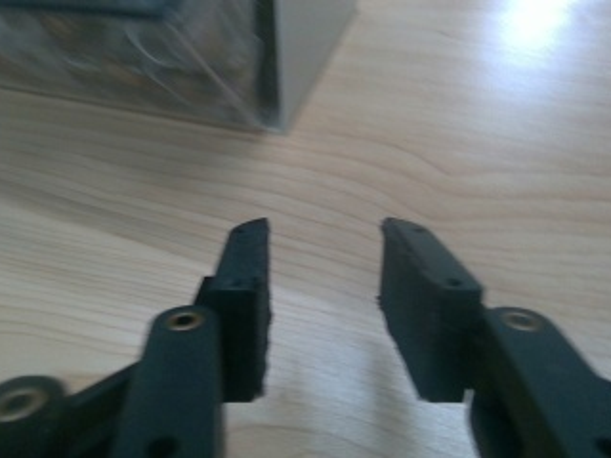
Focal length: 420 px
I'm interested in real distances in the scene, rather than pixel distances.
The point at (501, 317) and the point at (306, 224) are 9.7 centimeters apart.
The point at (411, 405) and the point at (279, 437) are 3.9 centimeters apart.
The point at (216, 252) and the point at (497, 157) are 12.1 centimeters apart.
